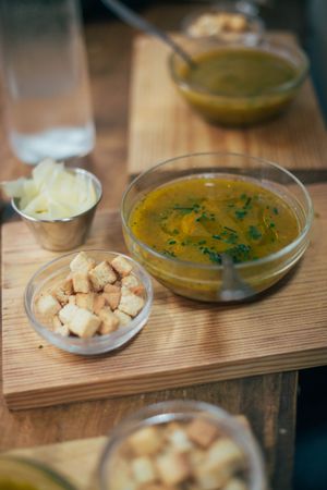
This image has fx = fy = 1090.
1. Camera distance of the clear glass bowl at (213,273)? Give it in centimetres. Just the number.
73.0
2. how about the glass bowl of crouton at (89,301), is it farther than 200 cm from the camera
no
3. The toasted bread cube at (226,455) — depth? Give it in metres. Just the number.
0.630
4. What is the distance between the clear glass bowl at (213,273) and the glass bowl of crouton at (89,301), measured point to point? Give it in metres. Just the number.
0.085
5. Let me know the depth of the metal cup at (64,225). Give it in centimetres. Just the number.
80.1
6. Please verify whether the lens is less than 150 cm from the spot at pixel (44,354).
yes
